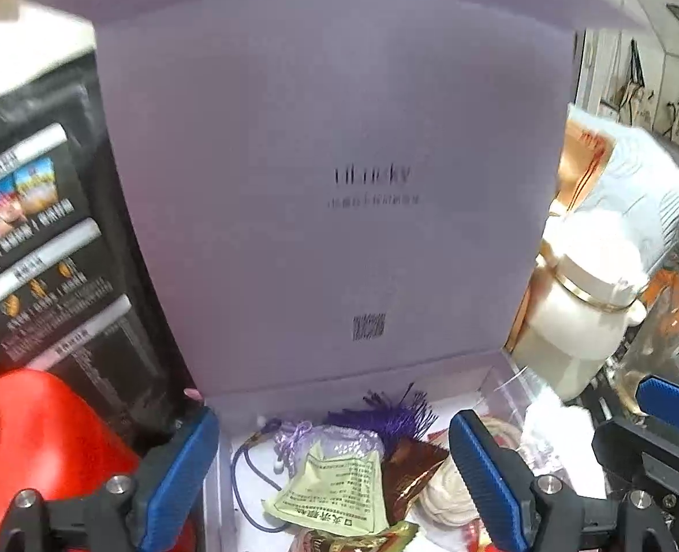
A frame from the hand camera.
Q: Distance from the green paper packet at pixel (332, 495) to the black snack bag at pixel (44, 249)?
(1) 5.9 cm
(2) 20.2 cm
(3) 10.9 cm
(4) 3.2 cm
A: (2)
Q: Would you say the spot at pixel (541, 266) sits under 12 cm away from the camera?
(1) No
(2) Yes
A: (1)
Q: Given 30 cm, is the black snack bag at pixel (44, 249) nearer the camera than that?
(1) Yes
(2) No
A: (1)
Q: Estimate, in the real 3D scene, the distance from the purple tasselled sachet at pixel (350, 434) to the spot at pixel (88, 209).
(1) 38.9 cm
(2) 74.3 cm
(3) 20.4 cm
A: (3)
